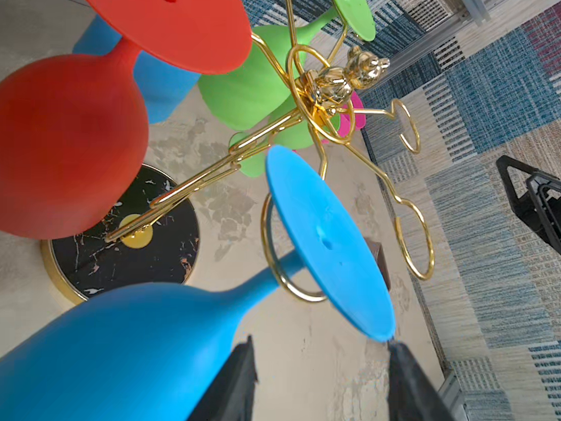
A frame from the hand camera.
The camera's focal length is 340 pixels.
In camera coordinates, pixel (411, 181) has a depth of 88.7 centimeters.
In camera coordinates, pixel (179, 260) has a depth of 42.4 centimeters.
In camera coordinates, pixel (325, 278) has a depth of 11.9 centimeters.
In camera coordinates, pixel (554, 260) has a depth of 67.5 centimeters.
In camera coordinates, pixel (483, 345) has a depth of 79.7 centimeters.
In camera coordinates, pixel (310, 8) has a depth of 63.1 centimeters.
